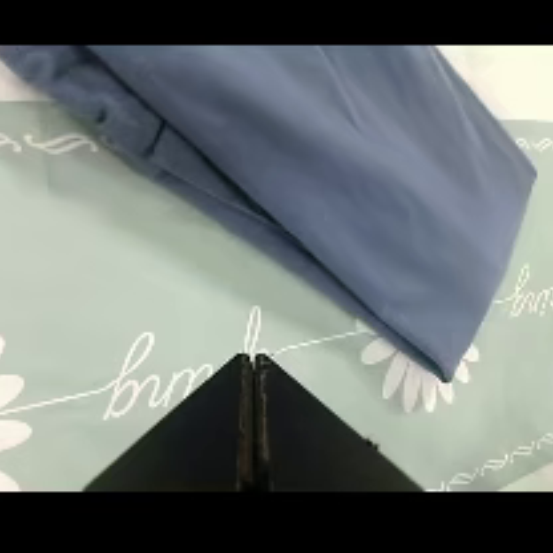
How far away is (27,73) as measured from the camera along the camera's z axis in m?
0.287

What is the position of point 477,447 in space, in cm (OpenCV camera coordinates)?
(14.2, 12.1, 45.4)

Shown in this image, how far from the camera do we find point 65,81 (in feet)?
0.972

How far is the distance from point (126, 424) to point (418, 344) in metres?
0.202

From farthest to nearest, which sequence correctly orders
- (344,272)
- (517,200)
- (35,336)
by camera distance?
(517,200)
(344,272)
(35,336)

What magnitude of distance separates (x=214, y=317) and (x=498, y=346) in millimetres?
243

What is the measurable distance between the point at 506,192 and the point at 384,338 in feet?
0.549

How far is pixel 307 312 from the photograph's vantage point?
373 mm

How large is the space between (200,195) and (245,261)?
44mm

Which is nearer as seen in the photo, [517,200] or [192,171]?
[192,171]

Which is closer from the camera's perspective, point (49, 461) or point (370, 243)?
point (49, 461)

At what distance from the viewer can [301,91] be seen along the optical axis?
1.187ft

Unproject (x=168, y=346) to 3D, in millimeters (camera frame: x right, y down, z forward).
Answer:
(-54, 35, 320)

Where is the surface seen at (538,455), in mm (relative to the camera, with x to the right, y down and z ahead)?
(201, 138, 496)

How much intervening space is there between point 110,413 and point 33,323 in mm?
56

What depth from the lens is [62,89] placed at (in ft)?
0.969

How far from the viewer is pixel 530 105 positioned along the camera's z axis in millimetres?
516

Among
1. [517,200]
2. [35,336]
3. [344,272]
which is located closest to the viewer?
[35,336]

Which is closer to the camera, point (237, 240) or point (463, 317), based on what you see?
point (237, 240)

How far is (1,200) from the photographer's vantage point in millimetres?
277

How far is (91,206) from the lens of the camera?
301mm

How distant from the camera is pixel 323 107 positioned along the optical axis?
0.371m
